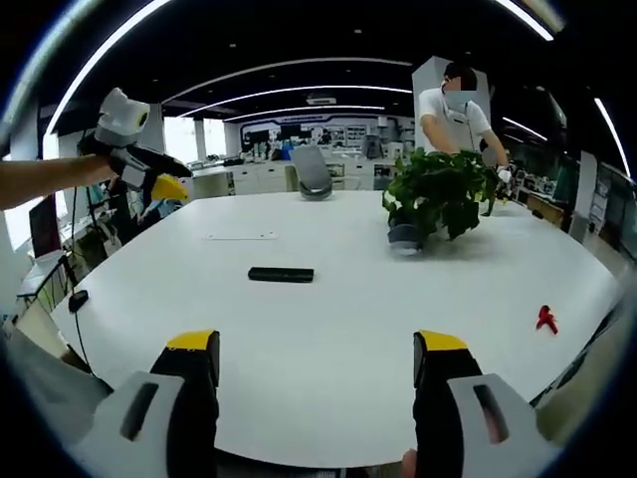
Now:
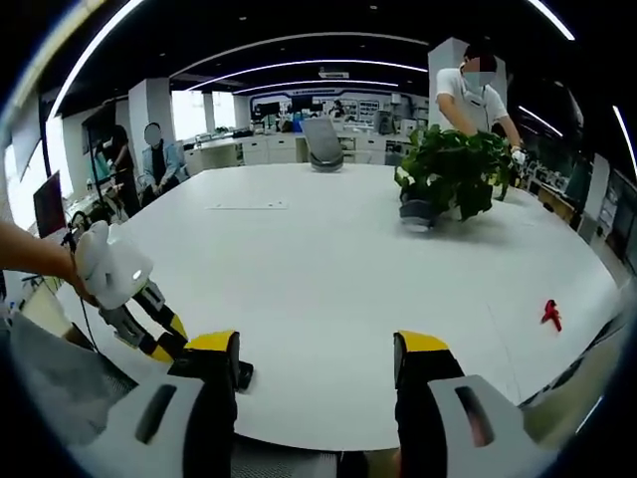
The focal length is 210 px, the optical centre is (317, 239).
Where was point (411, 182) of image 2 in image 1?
[398, 207]
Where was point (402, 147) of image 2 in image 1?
[390, 170]
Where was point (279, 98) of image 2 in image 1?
[268, 125]
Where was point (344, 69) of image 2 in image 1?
[331, 94]
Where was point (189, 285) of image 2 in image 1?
[185, 313]
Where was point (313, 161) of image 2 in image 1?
[302, 190]
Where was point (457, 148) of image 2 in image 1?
[441, 170]
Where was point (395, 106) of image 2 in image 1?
[382, 129]
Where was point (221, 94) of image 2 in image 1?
[212, 121]
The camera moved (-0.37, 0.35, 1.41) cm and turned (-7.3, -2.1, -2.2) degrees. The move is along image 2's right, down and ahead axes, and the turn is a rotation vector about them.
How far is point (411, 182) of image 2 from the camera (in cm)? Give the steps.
In image 1: (398, 207)
Lens distortion: too large to triangulate
Depth by eye ≈ 56.9 cm
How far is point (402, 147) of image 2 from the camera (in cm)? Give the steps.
In image 1: (390, 170)
Lens distortion: too large to triangulate
Depth by eye ≈ 237.5 cm
